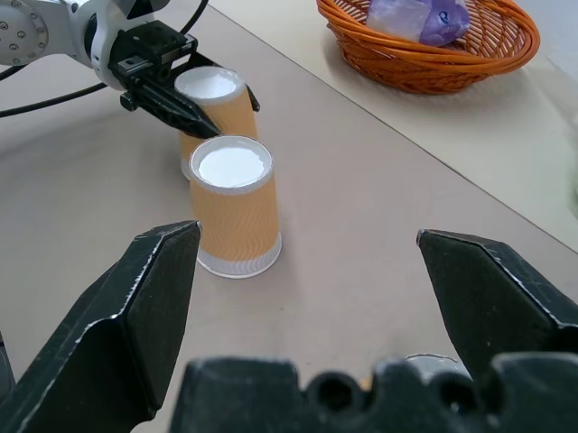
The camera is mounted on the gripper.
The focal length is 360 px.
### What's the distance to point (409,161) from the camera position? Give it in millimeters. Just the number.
369

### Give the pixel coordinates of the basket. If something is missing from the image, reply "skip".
(424,54)

